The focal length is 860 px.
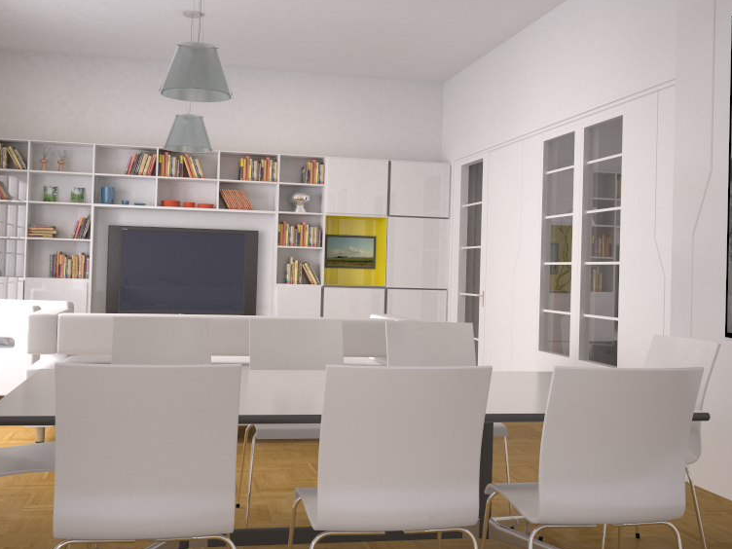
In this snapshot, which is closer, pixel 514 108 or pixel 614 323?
pixel 614 323

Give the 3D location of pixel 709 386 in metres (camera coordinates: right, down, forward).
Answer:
(1.95, 0.64, 4.96)

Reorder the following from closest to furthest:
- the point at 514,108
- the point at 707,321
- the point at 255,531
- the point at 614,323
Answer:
1. the point at 255,531
2. the point at 707,321
3. the point at 614,323
4. the point at 514,108

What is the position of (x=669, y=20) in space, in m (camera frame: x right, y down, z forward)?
(2.00, -1.68, 5.72)

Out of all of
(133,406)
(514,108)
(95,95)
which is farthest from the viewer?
(95,95)

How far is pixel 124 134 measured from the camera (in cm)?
965

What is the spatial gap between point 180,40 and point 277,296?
2939mm

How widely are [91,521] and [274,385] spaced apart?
1212mm

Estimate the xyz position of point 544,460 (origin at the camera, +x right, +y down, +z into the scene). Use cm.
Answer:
(52, 55, 255)

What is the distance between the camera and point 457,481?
8.16 ft

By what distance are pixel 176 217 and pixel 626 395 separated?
781 cm

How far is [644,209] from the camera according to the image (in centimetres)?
597

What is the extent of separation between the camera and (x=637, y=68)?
610cm

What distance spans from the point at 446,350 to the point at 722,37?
7.84 feet

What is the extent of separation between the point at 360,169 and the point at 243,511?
6.15 meters

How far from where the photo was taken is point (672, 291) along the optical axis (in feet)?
17.5

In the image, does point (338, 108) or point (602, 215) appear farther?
point (338, 108)

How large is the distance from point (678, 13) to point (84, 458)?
180 inches

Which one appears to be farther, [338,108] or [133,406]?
[338,108]

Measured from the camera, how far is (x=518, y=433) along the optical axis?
21.4ft

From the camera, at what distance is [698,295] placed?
16.6 feet

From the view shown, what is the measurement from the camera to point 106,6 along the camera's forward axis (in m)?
7.66

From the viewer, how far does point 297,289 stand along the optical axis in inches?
382
